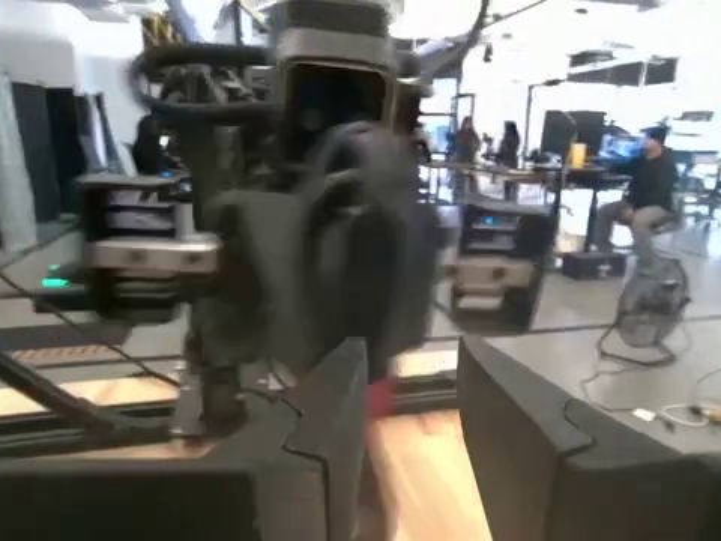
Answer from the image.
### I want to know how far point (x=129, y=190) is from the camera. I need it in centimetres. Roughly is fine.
I'd estimate 18 centimetres.

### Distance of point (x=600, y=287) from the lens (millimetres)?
Somewhere near 4081 millimetres.

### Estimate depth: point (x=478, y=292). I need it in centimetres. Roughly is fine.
It's 20 centimetres away.

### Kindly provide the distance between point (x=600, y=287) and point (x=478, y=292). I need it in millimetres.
That's roughly 4359 millimetres.

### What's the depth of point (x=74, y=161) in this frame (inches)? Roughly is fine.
About 197 inches.

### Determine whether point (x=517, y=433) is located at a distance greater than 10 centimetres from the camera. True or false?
false

